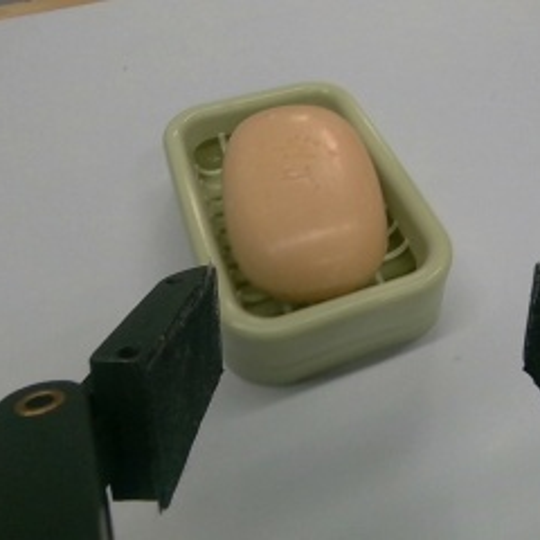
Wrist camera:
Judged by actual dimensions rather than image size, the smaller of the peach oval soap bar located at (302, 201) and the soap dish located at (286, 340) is the peach oval soap bar.
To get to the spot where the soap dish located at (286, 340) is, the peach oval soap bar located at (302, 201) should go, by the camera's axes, 0.4 centimetres to the left, 4.5 centimetres down and 1.3 centimetres back.
